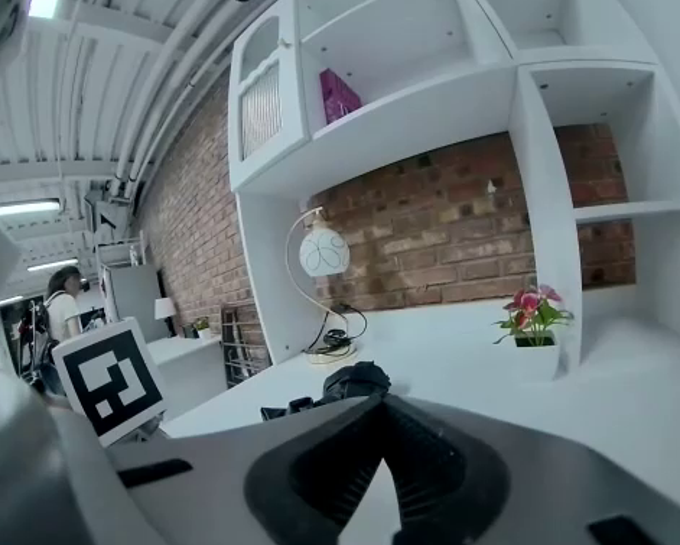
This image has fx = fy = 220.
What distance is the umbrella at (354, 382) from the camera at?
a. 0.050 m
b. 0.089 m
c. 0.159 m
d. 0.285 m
d. 0.285 m

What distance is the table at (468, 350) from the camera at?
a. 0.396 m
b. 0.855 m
a. 0.396 m

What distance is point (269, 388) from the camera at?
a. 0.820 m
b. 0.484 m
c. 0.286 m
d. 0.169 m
b. 0.484 m

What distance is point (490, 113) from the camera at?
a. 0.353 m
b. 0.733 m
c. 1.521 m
a. 0.353 m

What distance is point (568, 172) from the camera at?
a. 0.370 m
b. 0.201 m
a. 0.370 m

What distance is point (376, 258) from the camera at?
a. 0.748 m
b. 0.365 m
a. 0.748 m

